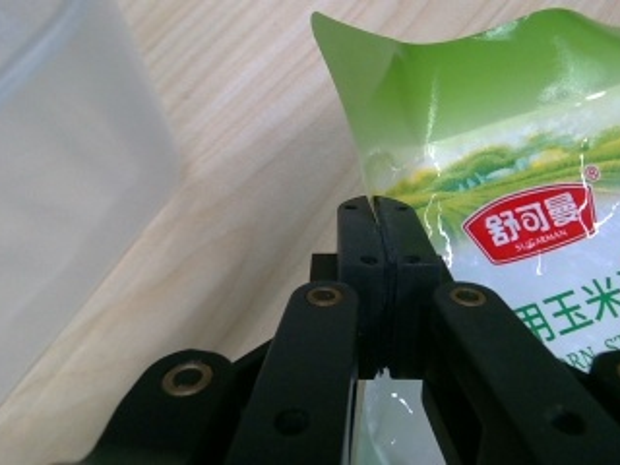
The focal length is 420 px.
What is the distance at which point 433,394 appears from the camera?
0.079m

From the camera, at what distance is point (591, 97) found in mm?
133

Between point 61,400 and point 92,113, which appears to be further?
point 61,400

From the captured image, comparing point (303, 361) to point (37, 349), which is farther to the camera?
point (37, 349)

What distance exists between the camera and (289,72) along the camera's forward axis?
0.569 ft

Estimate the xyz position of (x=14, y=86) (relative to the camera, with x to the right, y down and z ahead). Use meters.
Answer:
(-0.047, -0.023, 0.070)

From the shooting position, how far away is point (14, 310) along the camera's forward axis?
11.4 cm

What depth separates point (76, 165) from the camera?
0.321 ft

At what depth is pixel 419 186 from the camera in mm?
134

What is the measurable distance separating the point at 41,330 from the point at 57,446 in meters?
0.039

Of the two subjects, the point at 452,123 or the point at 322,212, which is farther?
the point at 322,212

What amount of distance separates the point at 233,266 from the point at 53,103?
8.5 centimetres

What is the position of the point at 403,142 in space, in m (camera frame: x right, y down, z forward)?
(0.031, -0.029, 0.136)

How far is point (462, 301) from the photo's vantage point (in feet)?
0.242

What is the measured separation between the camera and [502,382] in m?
0.054

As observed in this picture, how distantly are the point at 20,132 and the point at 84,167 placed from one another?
24 mm

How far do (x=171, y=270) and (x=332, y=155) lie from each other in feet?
0.240

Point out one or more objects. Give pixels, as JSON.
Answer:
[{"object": "bag", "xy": [551, 223]}]
